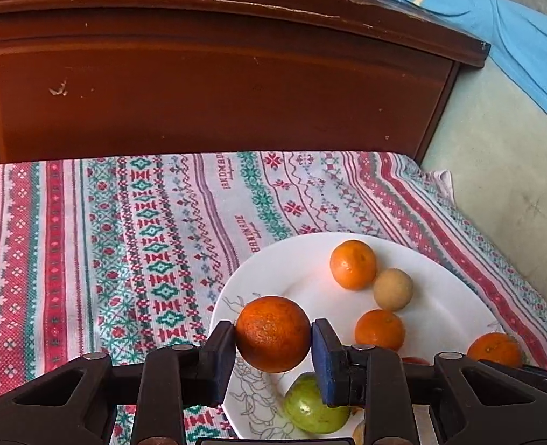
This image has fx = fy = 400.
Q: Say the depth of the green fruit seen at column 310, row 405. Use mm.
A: The green fruit seen at column 310, row 405 sits about 170 mm away.
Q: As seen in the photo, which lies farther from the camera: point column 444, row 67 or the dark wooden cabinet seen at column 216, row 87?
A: It would be point column 444, row 67.
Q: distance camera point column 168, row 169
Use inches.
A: That's 12.4 in.
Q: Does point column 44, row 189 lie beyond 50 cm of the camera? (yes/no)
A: no
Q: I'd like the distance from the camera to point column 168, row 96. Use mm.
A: I'd say 307 mm.
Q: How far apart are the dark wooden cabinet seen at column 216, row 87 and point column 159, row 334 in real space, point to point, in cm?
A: roughly 20.2 cm
